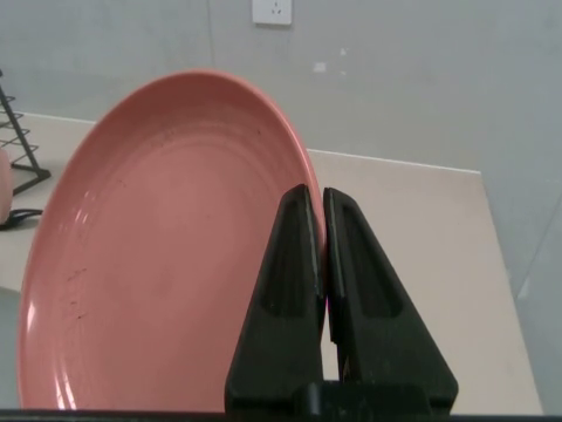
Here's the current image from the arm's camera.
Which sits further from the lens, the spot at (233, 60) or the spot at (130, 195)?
the spot at (233, 60)

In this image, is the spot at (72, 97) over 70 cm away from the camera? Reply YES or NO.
YES

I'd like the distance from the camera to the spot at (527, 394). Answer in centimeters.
about 41 cm

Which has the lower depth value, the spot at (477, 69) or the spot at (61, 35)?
the spot at (477, 69)

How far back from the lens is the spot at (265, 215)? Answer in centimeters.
about 16 cm

